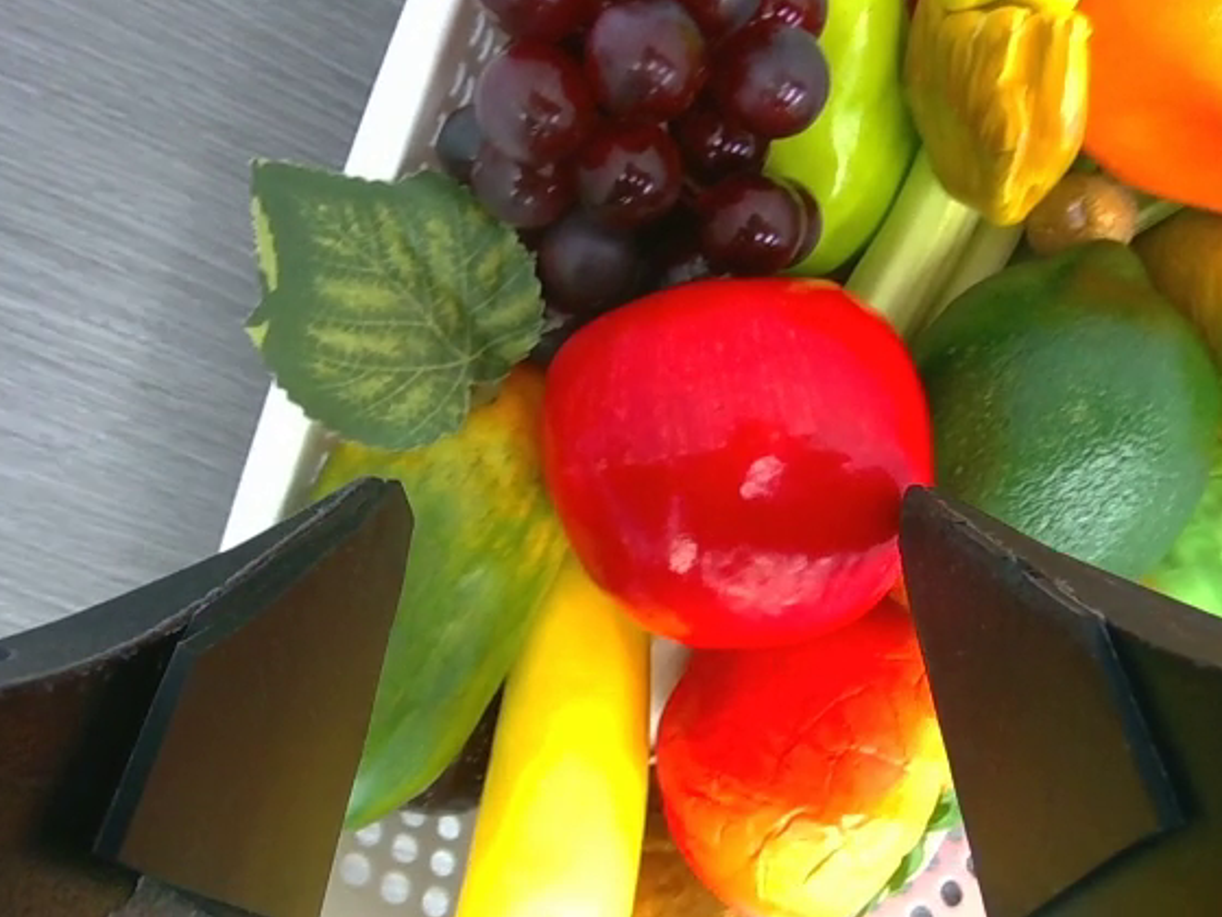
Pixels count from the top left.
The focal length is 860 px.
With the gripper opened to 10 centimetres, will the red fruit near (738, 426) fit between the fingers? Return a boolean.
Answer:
true
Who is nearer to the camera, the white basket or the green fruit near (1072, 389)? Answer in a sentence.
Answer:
The green fruit is closest.
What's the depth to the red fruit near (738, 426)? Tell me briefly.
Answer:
Around 14.5 centimetres.
